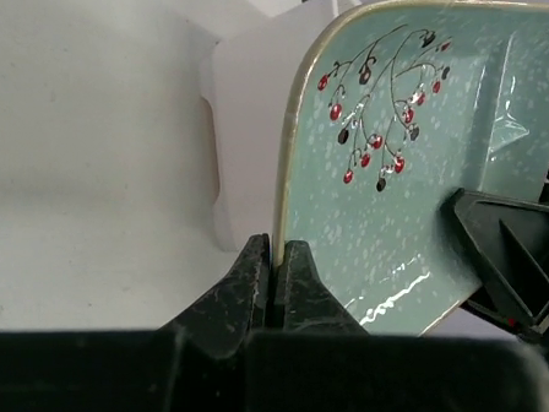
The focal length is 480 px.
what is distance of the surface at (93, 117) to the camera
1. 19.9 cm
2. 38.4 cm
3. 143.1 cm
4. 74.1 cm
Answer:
2
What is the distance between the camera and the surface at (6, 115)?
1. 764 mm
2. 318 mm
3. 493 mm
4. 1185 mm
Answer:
2
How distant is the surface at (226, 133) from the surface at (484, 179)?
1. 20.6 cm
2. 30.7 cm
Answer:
2
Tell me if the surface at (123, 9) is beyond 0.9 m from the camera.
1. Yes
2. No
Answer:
2
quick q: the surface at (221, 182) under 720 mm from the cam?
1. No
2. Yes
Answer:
2
